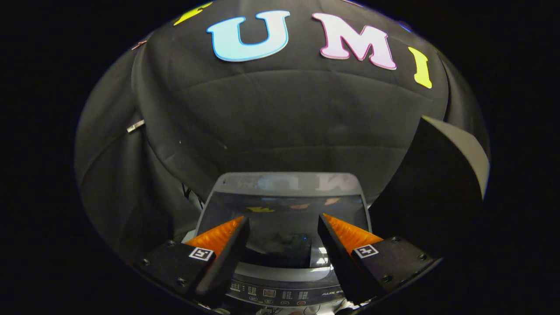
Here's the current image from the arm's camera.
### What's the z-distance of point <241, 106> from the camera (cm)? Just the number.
37.8

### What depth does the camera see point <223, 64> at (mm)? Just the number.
278

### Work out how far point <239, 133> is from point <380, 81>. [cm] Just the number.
50.9

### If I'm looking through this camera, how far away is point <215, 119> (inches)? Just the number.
15.7

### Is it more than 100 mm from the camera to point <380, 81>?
Yes.

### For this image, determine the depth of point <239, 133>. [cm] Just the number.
43.1

